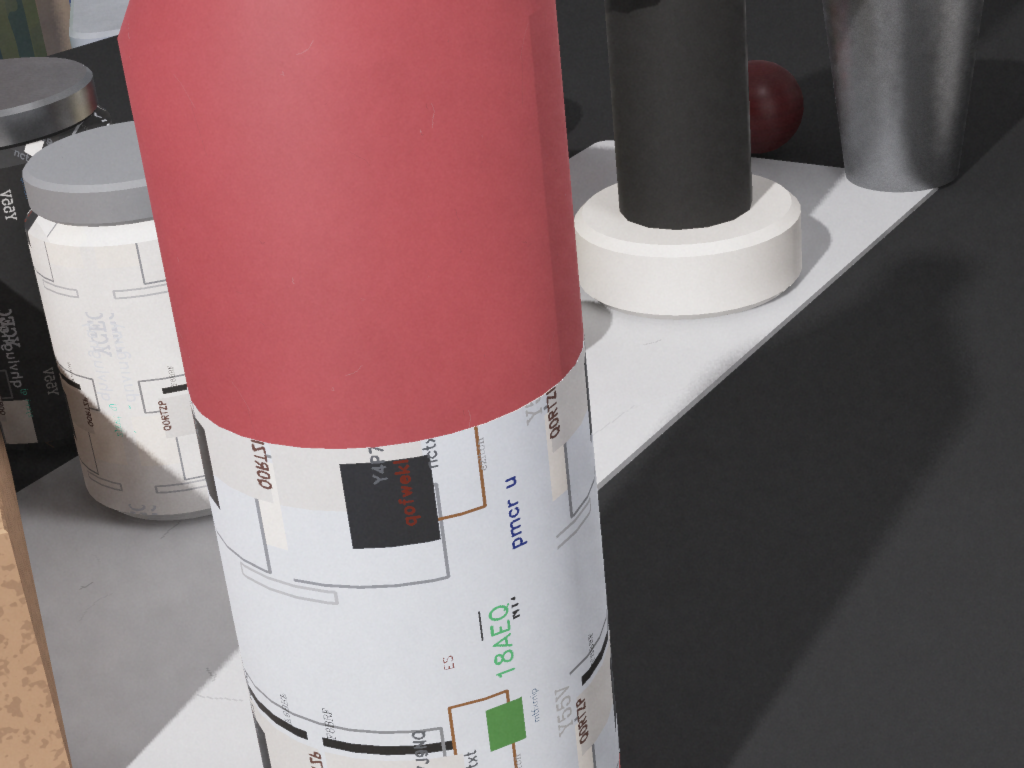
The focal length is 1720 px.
Which one is less deep in the scene, point (651,278) or point (143,95)? Tell me briefly.
Closer: point (143,95)
For point (817,25) and point (466,451), whose distance to the camera is larger? Tell me briefly.
Point (817,25), I'd say.
Q: distance between point (599,176) and point (690,177), in millimeters? Tell me briefly.
approx 188mm
